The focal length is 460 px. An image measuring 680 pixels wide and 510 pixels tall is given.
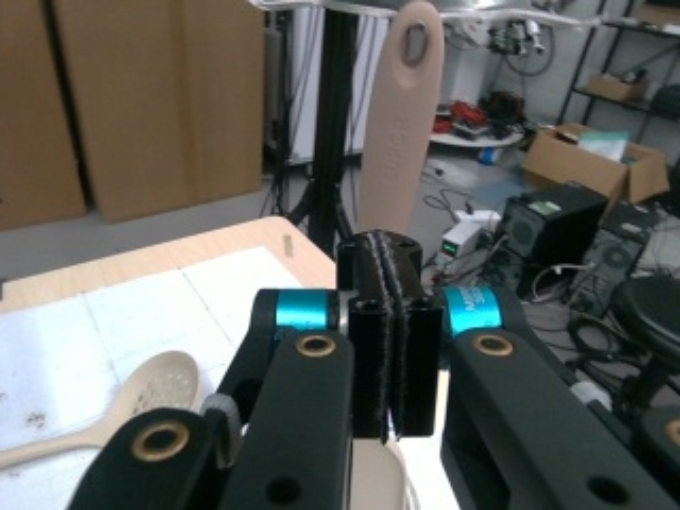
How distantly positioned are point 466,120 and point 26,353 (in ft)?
9.044

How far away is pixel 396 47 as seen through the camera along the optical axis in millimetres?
137

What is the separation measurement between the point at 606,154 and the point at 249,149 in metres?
1.810

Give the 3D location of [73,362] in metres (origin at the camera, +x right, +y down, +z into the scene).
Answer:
(-0.291, 0.117, 0.494)

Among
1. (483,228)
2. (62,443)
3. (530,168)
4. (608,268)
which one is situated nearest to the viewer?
(62,443)

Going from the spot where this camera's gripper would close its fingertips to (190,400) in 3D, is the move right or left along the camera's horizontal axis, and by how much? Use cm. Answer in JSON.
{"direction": "left", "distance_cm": 14.3}

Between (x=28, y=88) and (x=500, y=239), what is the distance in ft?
5.769

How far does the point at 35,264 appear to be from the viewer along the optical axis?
5.277 ft

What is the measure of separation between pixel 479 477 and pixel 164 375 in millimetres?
438

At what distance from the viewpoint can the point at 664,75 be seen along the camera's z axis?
2.644 metres

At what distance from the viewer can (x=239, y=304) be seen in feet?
1.970

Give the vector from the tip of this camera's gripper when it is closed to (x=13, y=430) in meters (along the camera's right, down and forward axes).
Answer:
(-0.312, 0.158, 0.309)

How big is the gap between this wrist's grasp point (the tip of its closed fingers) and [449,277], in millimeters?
1684

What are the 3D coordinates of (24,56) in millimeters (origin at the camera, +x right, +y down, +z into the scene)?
(-1056, -666, 1503)

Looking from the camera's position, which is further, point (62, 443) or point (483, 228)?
point (483, 228)

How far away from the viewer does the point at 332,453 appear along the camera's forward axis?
0.050m

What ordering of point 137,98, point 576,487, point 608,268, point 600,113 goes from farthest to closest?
point 600,113, point 137,98, point 608,268, point 576,487

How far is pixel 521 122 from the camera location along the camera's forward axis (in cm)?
310.6

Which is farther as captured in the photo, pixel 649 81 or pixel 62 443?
pixel 649 81

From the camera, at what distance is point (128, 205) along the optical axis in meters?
1.883

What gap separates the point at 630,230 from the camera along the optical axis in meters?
1.556

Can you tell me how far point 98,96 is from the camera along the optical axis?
162.2 cm

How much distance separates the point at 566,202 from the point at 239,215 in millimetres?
1305

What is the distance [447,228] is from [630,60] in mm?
1709

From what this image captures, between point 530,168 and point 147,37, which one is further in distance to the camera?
point 530,168

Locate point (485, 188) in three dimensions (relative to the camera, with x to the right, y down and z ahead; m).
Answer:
(0.796, -0.368, 2.553)

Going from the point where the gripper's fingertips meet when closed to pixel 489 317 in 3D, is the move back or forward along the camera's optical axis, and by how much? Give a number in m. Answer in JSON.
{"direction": "back", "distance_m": 0.027}
